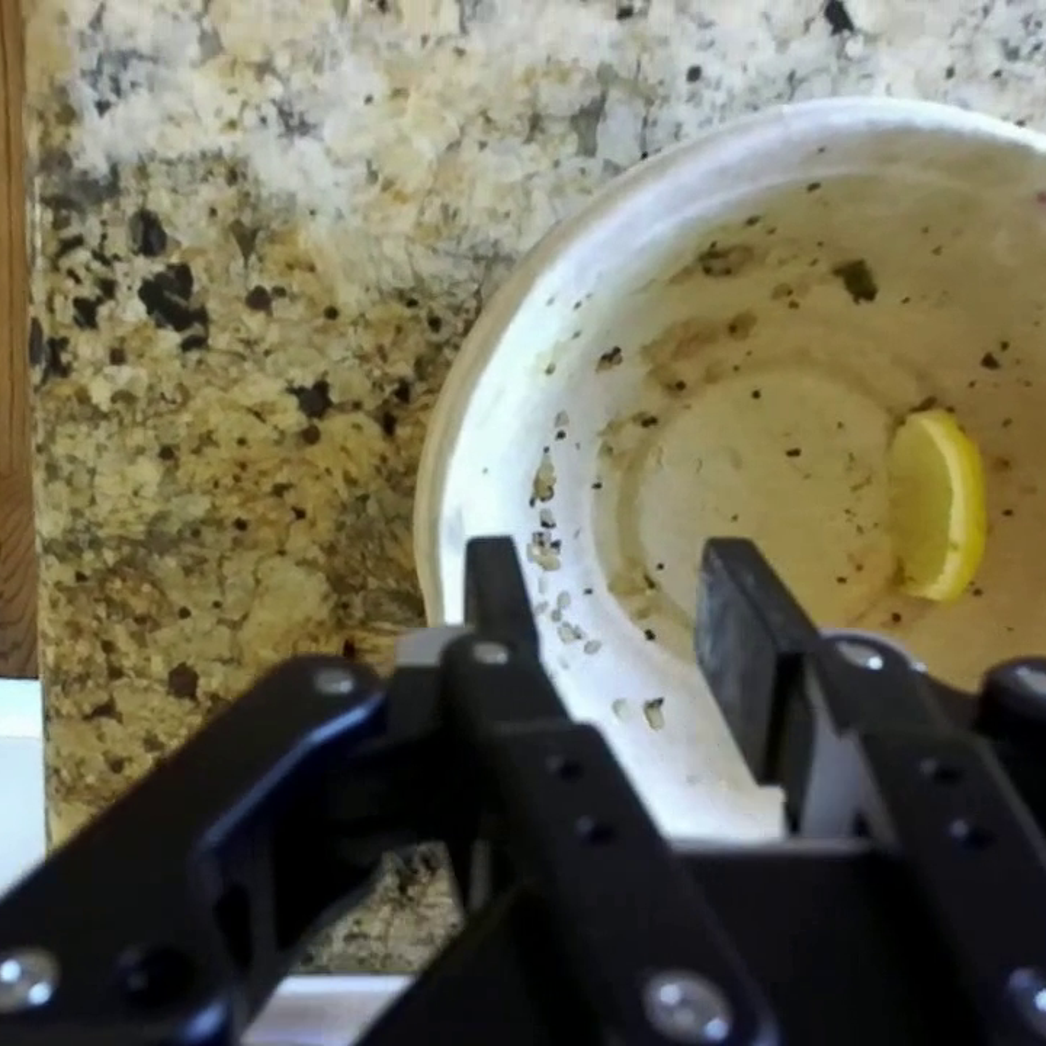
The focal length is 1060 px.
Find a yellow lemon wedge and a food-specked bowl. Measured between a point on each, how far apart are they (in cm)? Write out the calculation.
Yellow lemon wedge: at (936, 474), depth ~ 29.6 cm
Food-specked bowl: at (872, 259), depth ~ 28.6 cm
Difference in the image plane ~ 6.1 cm
Depth difference = 29.6 - 28.6 = 1.0 cm
Total distance = sqrt(difference in the image plane**2 + depth difference**2) = sqrt(6.1**2 + 1.0**2) = 6.2 cm
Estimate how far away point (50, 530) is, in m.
0.328
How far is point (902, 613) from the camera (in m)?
0.321
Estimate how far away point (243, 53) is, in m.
0.298
